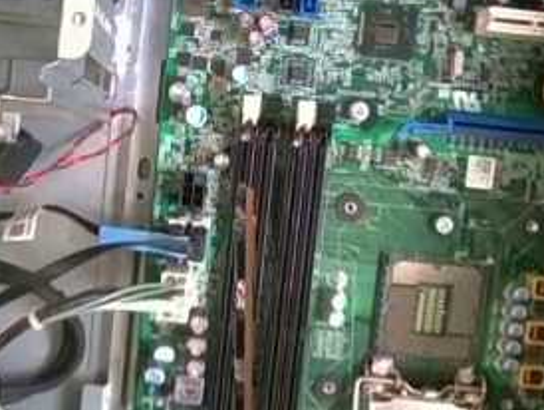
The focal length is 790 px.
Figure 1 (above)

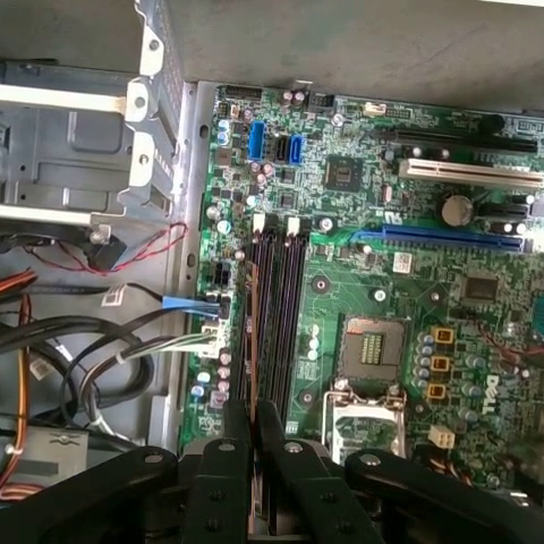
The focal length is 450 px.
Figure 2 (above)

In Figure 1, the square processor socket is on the right.
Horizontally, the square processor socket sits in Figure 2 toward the right.
